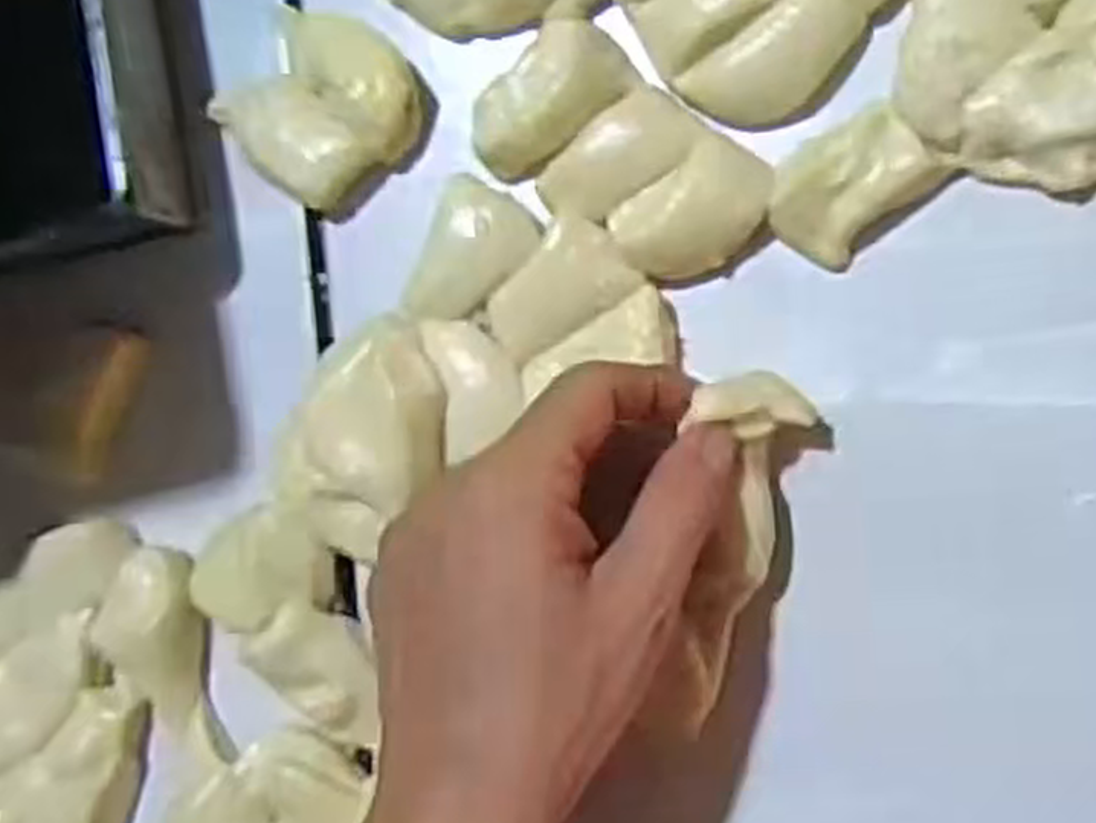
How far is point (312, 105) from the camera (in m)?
0.37
